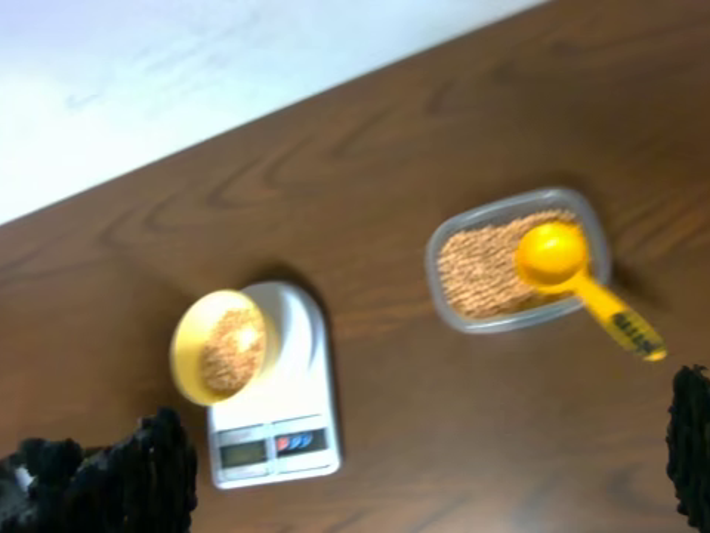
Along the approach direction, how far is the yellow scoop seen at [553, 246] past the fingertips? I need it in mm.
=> Around 344 millimetres to go.
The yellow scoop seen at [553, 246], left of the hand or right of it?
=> Right, judging by the image.
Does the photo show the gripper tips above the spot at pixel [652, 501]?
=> Yes.
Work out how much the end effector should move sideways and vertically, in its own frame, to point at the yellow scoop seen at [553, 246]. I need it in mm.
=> Shift 129 millimetres right and 100 millimetres down.
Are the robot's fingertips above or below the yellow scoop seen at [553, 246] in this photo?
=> In the photo, the robot's fingertips are below the yellow scoop seen at [553, 246].
